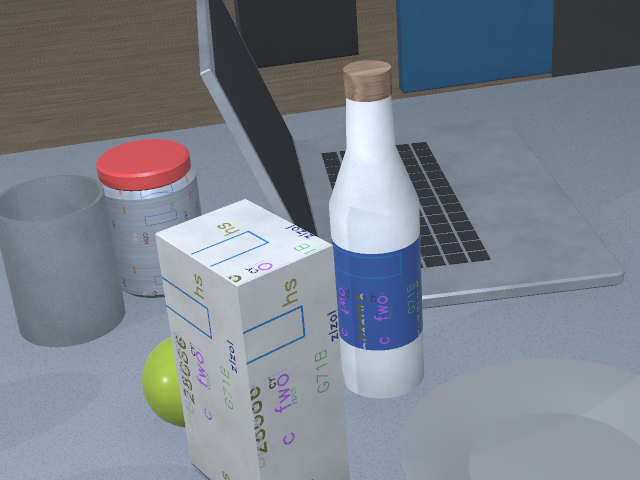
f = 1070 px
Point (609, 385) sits 71.8 cm from the camera.
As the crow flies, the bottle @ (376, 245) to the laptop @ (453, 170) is 38.0 cm.
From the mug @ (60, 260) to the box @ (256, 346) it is 28.0 cm.
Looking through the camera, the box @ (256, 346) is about 57.6 cm away.
